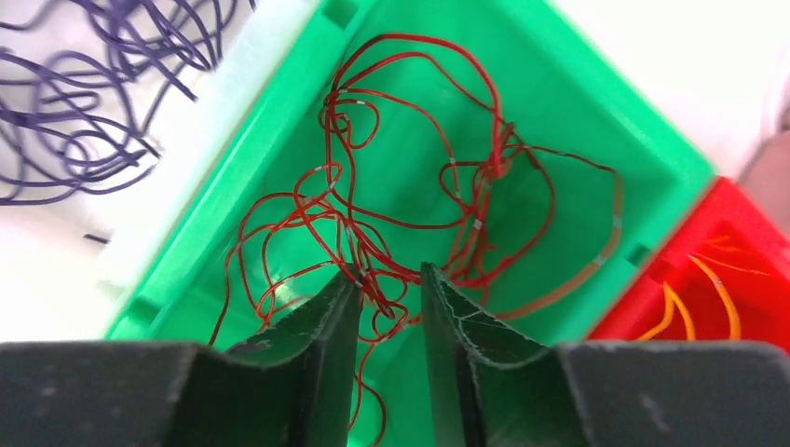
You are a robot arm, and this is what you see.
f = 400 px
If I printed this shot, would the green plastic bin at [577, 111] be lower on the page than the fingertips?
No.
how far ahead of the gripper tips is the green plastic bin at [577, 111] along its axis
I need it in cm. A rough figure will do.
Estimated 2 cm.
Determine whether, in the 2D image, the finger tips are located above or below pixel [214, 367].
In the 2D image, the finger tips are above pixel [214, 367].
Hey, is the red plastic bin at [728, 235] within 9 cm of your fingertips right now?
No
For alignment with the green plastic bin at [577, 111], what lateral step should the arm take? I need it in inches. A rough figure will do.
Best guess: 2 in right.
